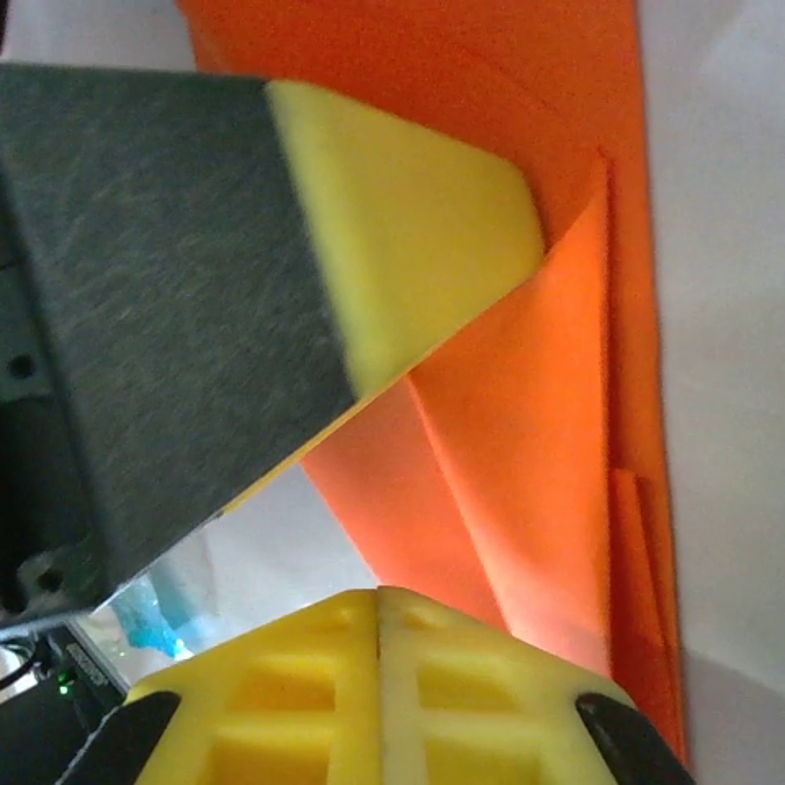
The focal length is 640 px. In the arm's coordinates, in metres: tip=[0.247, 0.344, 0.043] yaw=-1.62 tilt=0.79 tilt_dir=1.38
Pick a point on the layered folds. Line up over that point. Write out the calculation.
Layered folds: pixel (537, 427)
Spot straight below the gripper: (499, 539)
Error right in the image: about 0.006 m
Error up in the image: about 0.024 m
Image right, in the arm's axes = (cos(yaw), sin(yaw)) = (cos(-1.62), sin(-1.62)) = (-0.049, -0.999)
Image up, in the arm's axes = (-sin(yaw), cos(yaw)) = (0.999, -0.049)
Move = error right * image right + error up * image up = 0.006 * (-0.049, -0.999) + 0.024 * (0.999, -0.049) = (0.024, -0.007) m
New position = tip + move = (0.247, 0.344) + (0.024, -0.007) = (0.271, 0.337) m
Length of the move = sqrt(0.024^2 + (-0.007)^2) = 0.025 m
Lined up to begin with (within 0.02 m)? 0.025 >= 0.02, so no
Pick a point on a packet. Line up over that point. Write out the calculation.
Packet: pixel (144, 614)
Spot straight below the gripper: (499, 539)
Error right in the image: about -0.155 m
Error up in the image: about -0.107 m
Image right, in the arm's axes = (cos(yaw), sin(yaw)) = (cos(-1.62), sin(-1.62)) = (-0.049, -0.999)
Image up, in the arm's axes = (-sin(yaw), cos(yaw)) = (0.999, -0.049)
Move = error right * image right + error up * image up = -0.155 * (-0.049, -0.999) + (-0.107) * (0.999, -0.049) = (-0.099, 0.160) m
New position = tip + move = (0.247, 0.344) + (-0.099, 0.160) = (0.148, 0.504) m
Length of the move = sqrt((-0.099)^2 + 0.160^2) = 0.188 m
Lined up to begin with (within 0.02 m)? 0.188 >= 0.02, so no
